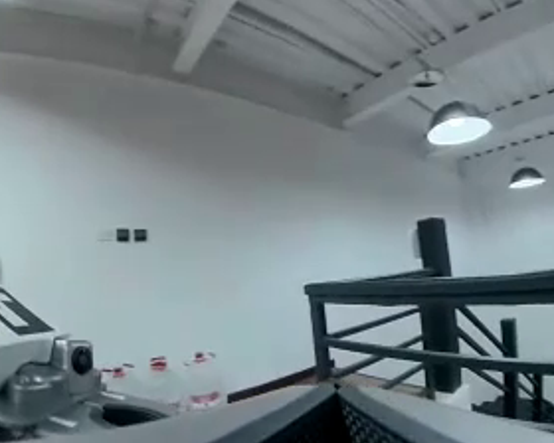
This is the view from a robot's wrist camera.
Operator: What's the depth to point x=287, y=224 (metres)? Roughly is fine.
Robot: 2.80 m.
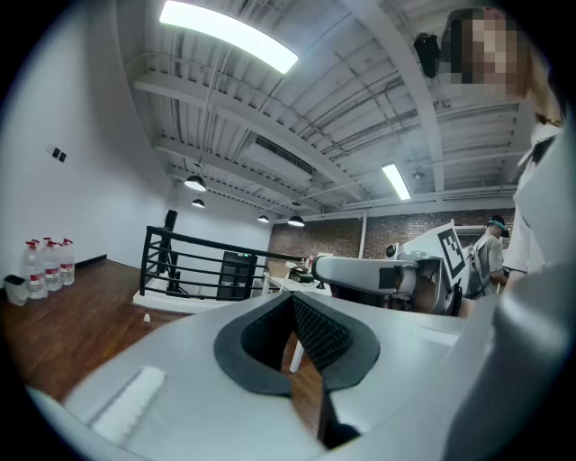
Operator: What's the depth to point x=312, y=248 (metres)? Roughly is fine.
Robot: 5.13 m.
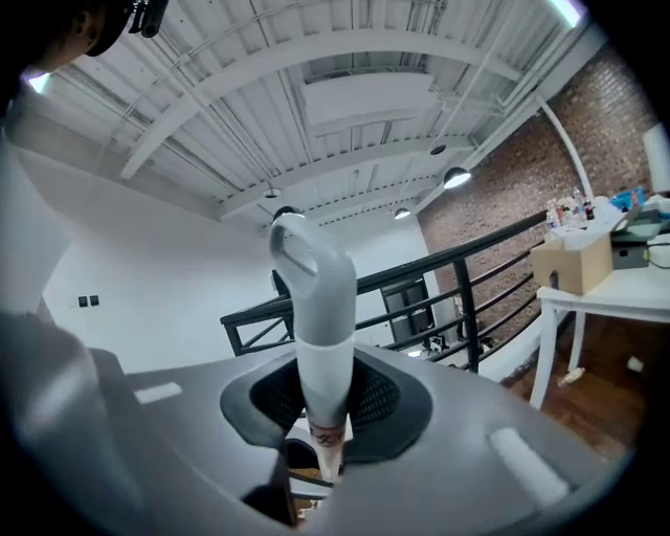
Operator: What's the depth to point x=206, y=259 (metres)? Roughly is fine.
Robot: 2.18 m.
